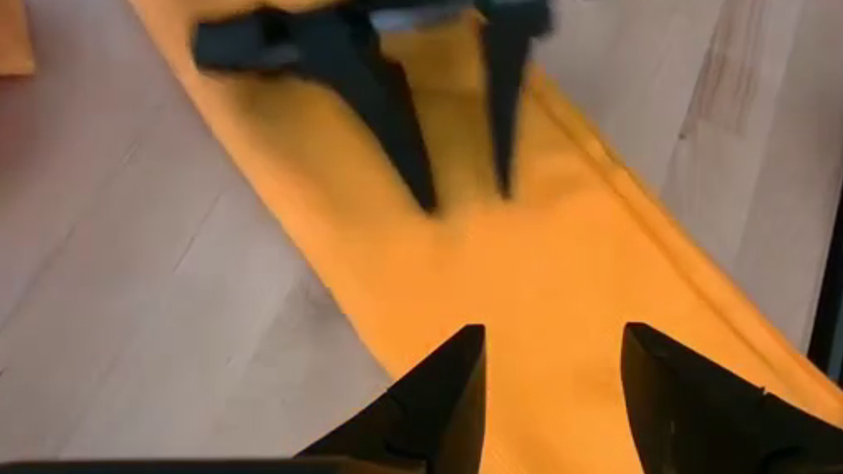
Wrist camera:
For the fingertips to be even with the orange cloth located at column 568, row 261, the arm must advance 5.6 inches.
Lining my fingers up with the orange cloth located at column 568, row 261 takes a sideways move of 0.9 inches right.
